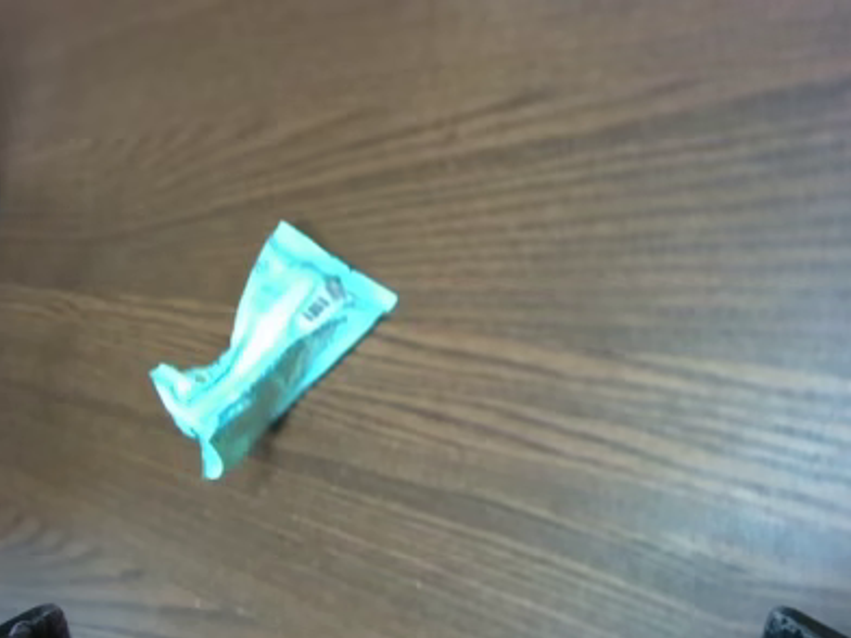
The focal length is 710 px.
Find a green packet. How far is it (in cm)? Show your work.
Position in the image: (313, 304)
Endpoints: (178, 424), (342, 260)
Span in pixels = sqrt((342 - 178)^2 + (424 - 260)^2) = 232 px
True span: about 12.1 cm
Depth = focal length * true span / span in pixels = 710 * 12.1 / 232 = 37.0 cm
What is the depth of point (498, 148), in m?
0.339
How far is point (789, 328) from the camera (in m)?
0.257
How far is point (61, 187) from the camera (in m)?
0.549
